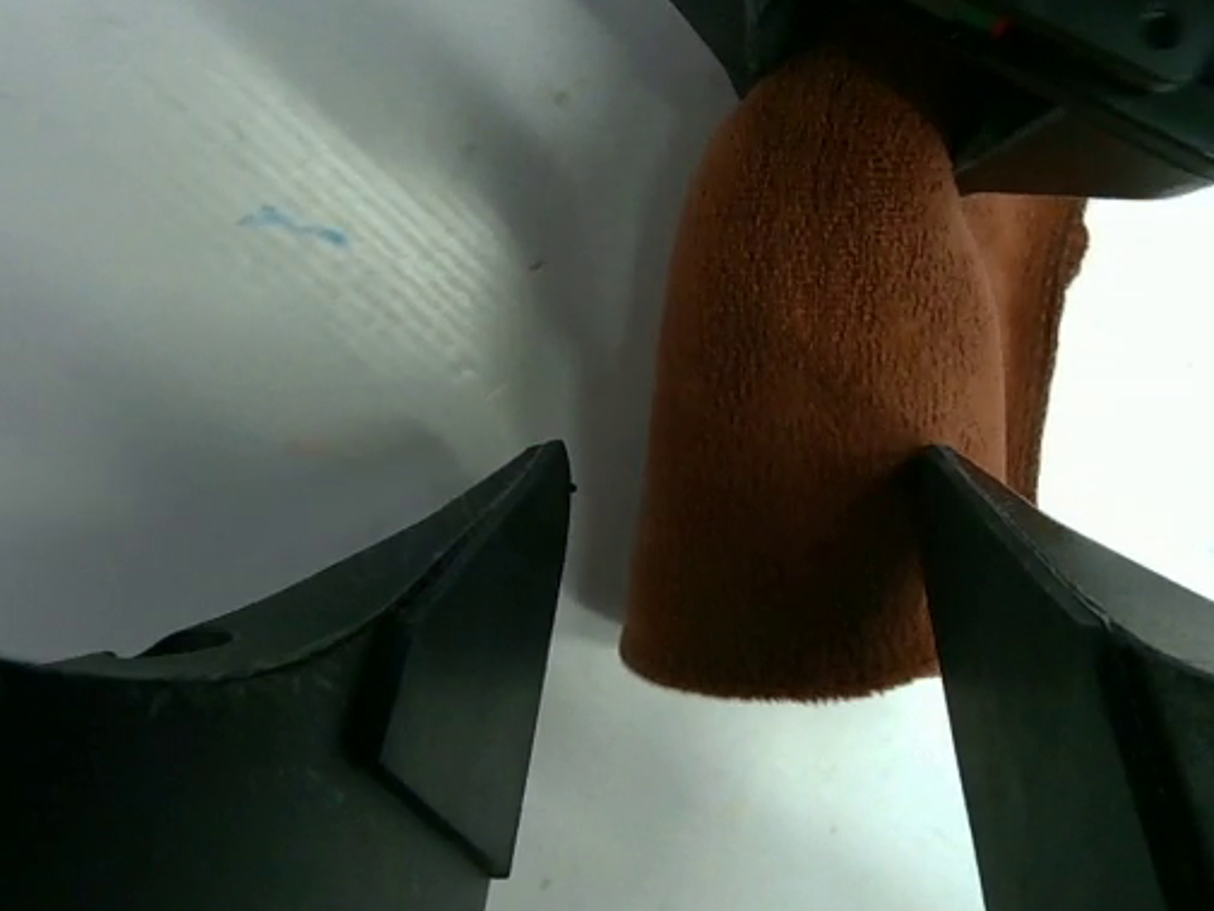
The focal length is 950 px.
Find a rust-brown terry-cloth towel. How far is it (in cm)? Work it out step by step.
Location: (861, 311)
Opposite edges: (787, 698), (908, 104)
Size in the image = √((908 − 787)² + (698 − 104)²) = 606 px
Actual size ≈ 9.3 cm
Distance = focal length × actual size ÷ size in the image = 950 × 9.3 ÷ 606 = 14.6 cm
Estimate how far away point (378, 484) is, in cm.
16.8
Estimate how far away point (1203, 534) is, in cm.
34.0
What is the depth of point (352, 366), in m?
0.163
